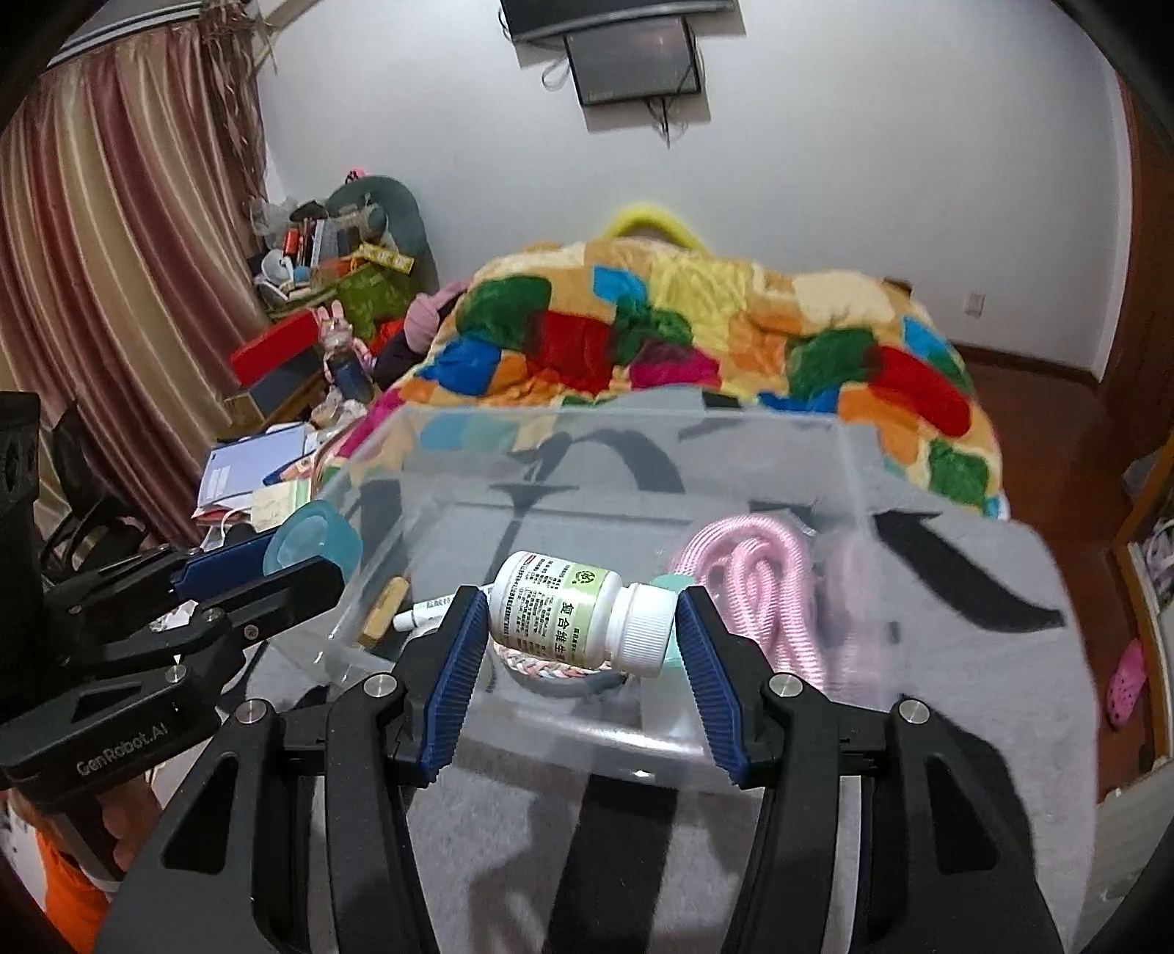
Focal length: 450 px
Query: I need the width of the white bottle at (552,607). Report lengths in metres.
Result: 0.027 metres.
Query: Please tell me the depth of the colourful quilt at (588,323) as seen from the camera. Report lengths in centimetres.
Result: 66.1 centimetres.
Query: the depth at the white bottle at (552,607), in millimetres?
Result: 114 millimetres.
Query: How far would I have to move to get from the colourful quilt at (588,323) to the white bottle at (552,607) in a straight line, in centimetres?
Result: 61.6 centimetres.
